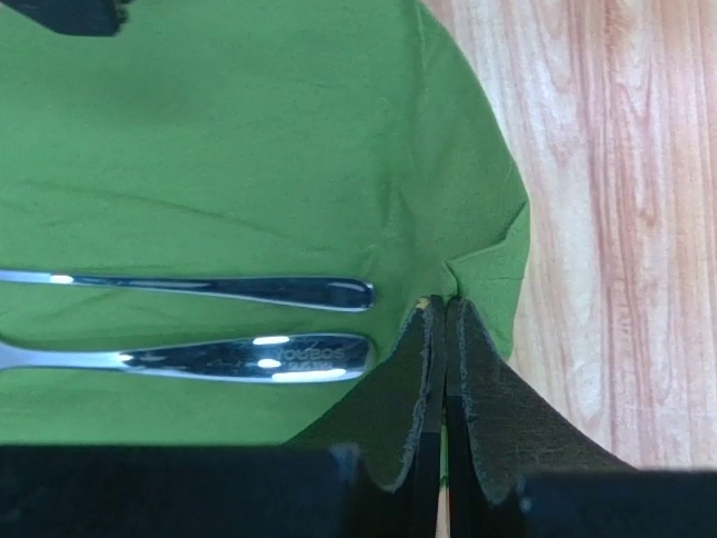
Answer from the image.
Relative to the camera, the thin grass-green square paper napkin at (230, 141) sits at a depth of 21.0 centimetres.
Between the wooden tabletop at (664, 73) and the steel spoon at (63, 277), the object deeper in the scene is the steel spoon.
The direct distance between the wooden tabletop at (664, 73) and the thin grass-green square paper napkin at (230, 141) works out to 12.4 centimetres.
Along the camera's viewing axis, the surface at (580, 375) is 20.3 centimetres out.
